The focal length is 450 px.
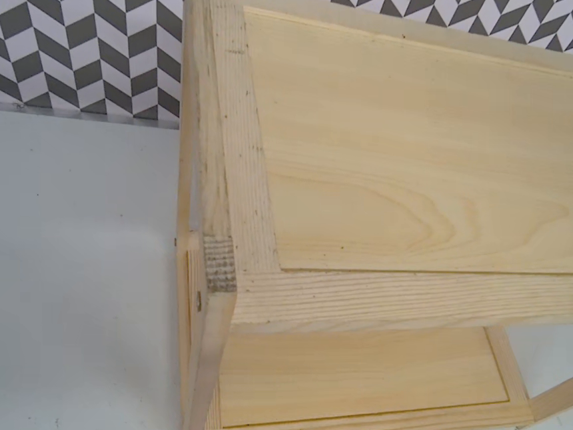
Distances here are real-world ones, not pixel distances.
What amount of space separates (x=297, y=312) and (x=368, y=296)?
0.097 ft

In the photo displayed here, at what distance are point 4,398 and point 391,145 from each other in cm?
30.2

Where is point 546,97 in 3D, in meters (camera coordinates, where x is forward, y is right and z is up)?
(0.289, 0.159, 0.064)

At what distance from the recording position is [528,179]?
0.784ft

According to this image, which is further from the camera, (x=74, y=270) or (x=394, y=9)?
(x=394, y=9)

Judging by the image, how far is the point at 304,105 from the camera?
221 mm

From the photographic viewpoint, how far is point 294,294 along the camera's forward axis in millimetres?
156

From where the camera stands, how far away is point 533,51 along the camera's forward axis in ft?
1.010

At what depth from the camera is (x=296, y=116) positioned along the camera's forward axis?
0.215 meters

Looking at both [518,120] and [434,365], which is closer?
[518,120]

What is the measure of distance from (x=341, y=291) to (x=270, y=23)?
145 millimetres

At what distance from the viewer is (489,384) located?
0.385m

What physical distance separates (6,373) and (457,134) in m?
0.332

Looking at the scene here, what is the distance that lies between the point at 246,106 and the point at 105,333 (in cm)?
22.9

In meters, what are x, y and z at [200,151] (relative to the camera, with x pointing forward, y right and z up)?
(0.160, -0.029, 0.019)

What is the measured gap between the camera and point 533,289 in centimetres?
19.1

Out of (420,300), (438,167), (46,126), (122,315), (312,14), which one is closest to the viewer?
(420,300)

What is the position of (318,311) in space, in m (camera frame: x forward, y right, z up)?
(0.155, 0.012, -0.033)

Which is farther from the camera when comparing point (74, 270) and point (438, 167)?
point (74, 270)

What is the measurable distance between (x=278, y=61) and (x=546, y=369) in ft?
1.304

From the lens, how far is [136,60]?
460 millimetres

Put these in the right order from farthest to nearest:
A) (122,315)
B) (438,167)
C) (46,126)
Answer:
(46,126) > (122,315) > (438,167)

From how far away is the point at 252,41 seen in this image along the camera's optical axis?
23.4 centimetres
